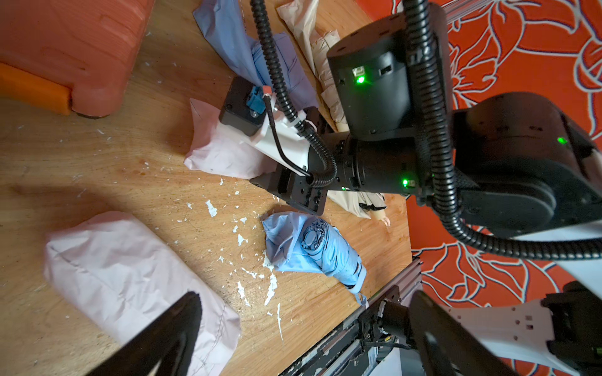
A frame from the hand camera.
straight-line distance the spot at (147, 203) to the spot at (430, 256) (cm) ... 81
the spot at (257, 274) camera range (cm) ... 29
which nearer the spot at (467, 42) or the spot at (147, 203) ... spot at (147, 203)
